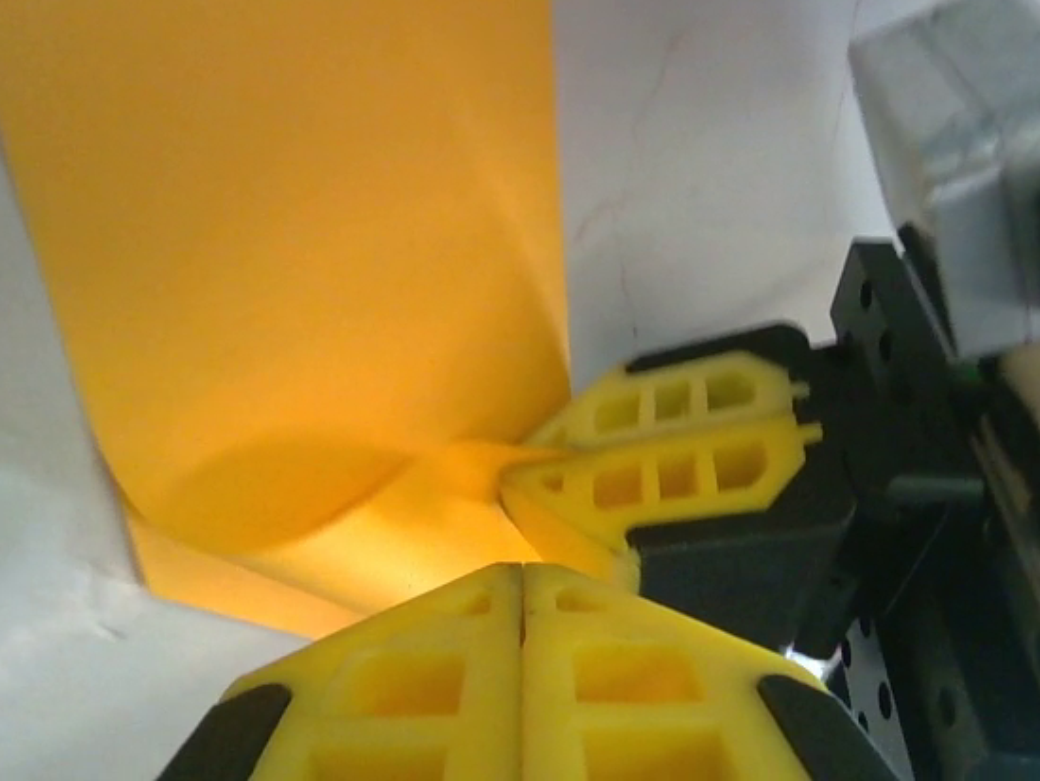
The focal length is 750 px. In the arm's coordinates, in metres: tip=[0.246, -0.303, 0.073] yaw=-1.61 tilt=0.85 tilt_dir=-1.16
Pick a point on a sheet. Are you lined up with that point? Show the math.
Sheet: pixel (284, 214)
Where the gripper would land if lowered vertically: (299, 498)
Gap right in the picture ≈ -0.001 m
Gap up in the picture ≈ 0.050 m
Picture right, in the arm's axes = (cos(yaw), sin(yaw)) = (cos(-1.61), sin(-1.61)) = (-0.039, -0.999)
Picture up, in the arm's axes = (-sin(yaw), cos(yaw)) = (0.999, -0.039)
Move = gap right × picture right + gap up × picture up = -0.001 × (-0.039, -0.999) + 0.050 × (0.999, -0.039) = (0.050, -0.001) m
Target = tip + move = (0.246, -0.303) + (0.050, -0.001) = (0.296, -0.304) m
Distance to move = √(0.050² + (-0.001)²) = 0.050 m
Lined up (within 0.02 m)? 0.050 ≥ 0.02, so no
